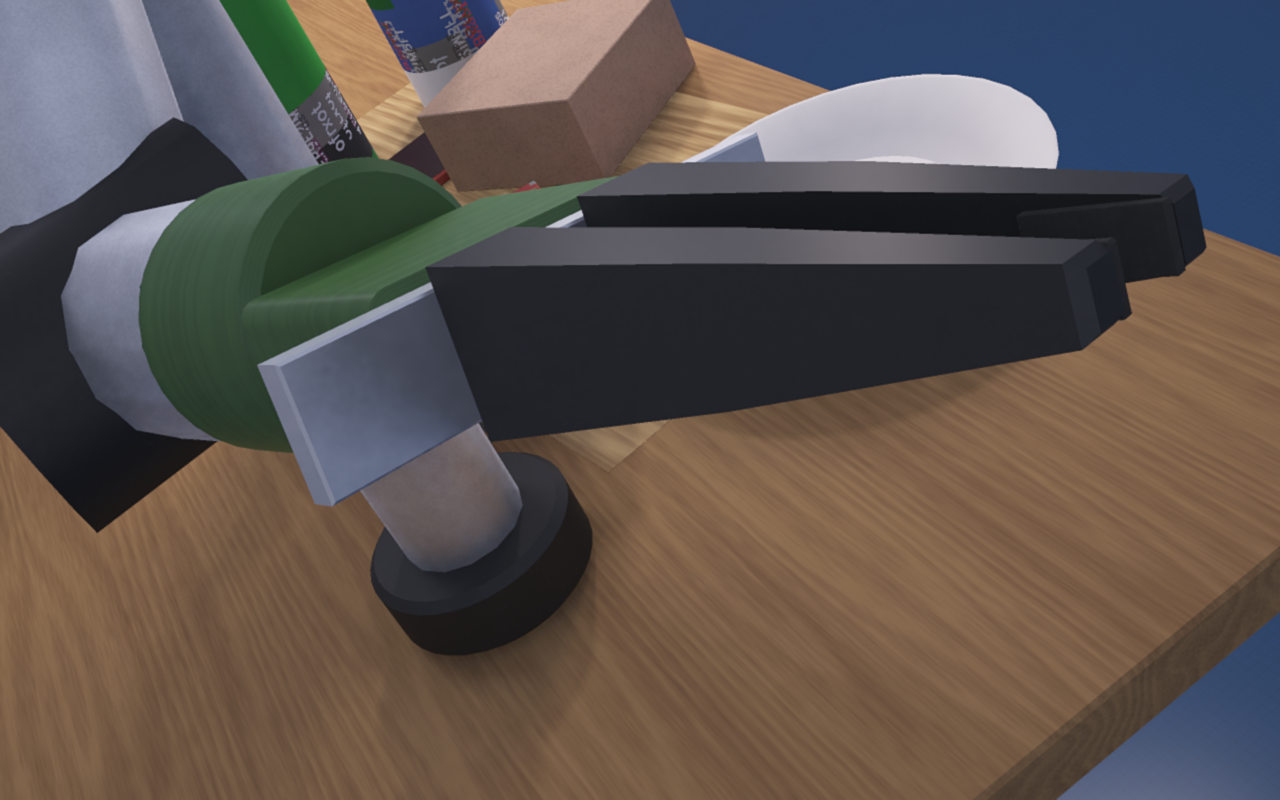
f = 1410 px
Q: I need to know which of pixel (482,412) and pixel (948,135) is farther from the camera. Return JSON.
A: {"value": "pixel (948,135)"}
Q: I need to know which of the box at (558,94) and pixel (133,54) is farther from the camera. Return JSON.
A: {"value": "box at (558,94)"}
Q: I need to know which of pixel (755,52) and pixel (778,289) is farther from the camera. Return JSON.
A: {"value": "pixel (755,52)"}
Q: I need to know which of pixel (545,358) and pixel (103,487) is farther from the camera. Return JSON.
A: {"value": "pixel (103,487)"}
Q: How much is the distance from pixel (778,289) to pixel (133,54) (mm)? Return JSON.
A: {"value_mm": 258}
